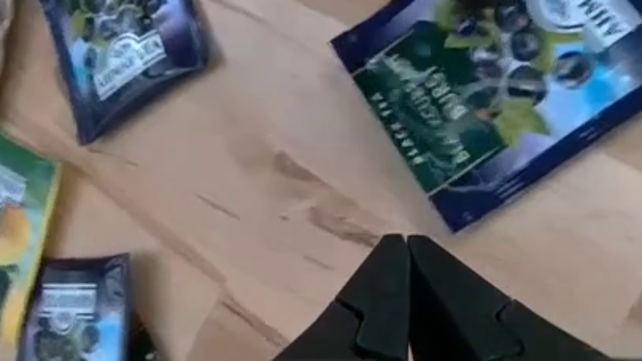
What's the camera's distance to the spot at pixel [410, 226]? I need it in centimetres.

roughly 13.7cm

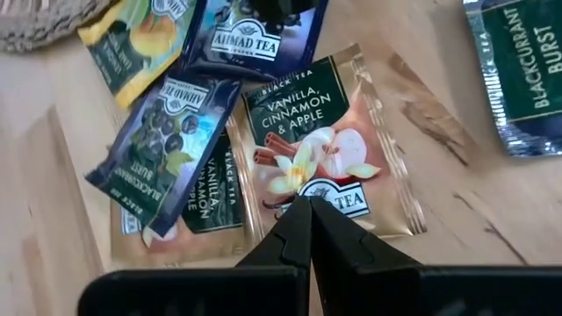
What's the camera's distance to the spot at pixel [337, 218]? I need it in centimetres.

roughly 8.4cm

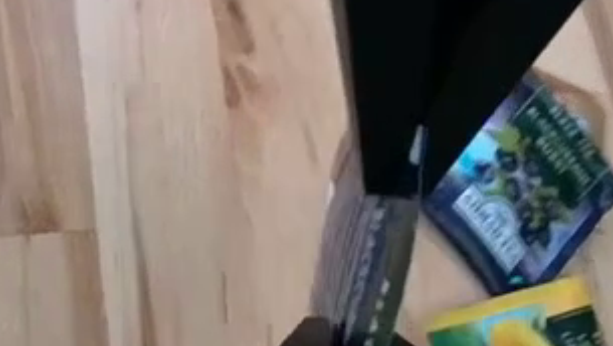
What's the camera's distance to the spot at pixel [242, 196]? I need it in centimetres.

roughly 20.4cm

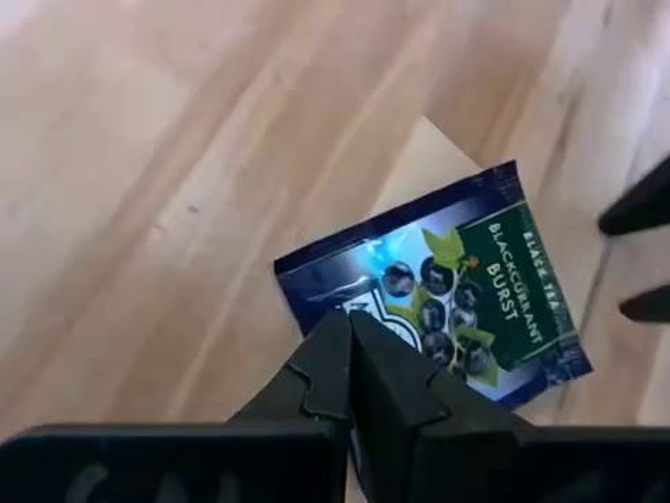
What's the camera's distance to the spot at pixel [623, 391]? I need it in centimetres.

roughly 16.7cm

